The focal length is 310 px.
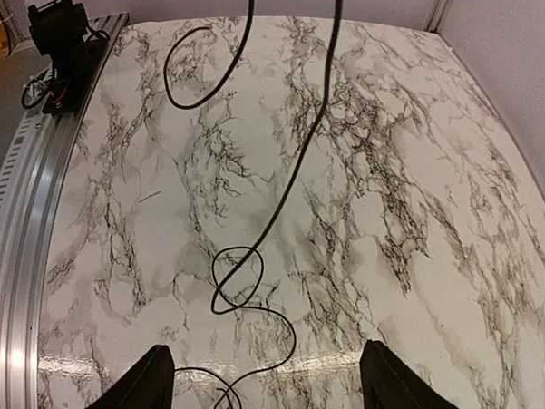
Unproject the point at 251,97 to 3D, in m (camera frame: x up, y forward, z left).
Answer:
(0.148, 0.417, 0.029)

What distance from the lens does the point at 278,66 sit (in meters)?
0.459

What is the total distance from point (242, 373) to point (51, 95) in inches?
18.32

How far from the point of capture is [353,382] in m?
0.250

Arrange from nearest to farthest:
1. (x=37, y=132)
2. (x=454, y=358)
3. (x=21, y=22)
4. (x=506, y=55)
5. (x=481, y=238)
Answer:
(x=454, y=358) < (x=481, y=238) < (x=37, y=132) < (x=506, y=55) < (x=21, y=22)

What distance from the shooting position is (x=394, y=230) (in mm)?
332

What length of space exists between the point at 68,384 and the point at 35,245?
6.35 inches

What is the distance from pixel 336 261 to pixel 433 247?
0.120m

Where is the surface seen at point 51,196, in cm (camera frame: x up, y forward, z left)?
(1.0, 31.8, 27.2)

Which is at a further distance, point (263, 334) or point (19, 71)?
point (19, 71)

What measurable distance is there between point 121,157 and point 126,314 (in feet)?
0.626

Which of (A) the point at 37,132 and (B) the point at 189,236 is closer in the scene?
(B) the point at 189,236

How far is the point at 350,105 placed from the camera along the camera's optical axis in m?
0.426

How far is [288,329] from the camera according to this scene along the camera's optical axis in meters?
0.273

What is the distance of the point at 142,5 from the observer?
0.545m

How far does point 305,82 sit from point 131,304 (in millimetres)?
375

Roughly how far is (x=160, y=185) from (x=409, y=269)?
0.289m

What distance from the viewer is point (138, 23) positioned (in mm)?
578

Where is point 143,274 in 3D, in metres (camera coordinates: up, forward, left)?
(-0.069, 0.285, 0.126)

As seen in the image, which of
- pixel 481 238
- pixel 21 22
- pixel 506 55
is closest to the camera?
pixel 481 238

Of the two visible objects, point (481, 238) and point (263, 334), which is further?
point (481, 238)

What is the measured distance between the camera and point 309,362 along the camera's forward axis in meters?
0.258

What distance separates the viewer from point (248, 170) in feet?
1.164
